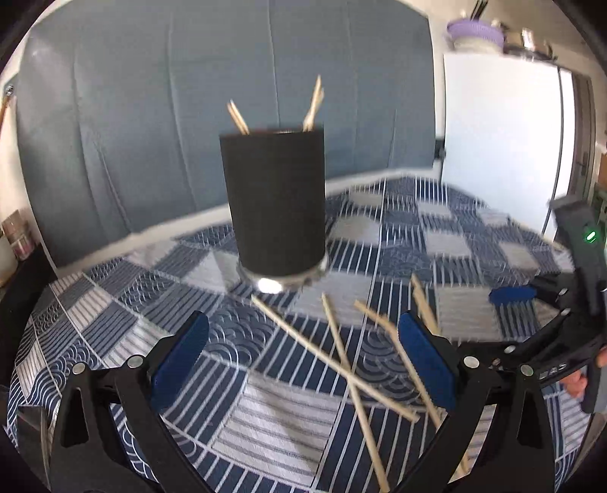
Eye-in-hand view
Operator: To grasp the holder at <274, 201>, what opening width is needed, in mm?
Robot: 97 mm
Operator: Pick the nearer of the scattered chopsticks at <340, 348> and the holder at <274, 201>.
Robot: the scattered chopsticks
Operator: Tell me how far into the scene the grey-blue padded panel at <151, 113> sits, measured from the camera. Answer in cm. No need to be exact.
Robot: 30 cm
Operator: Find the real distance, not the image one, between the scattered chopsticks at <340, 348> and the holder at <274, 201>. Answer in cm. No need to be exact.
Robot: 14 cm
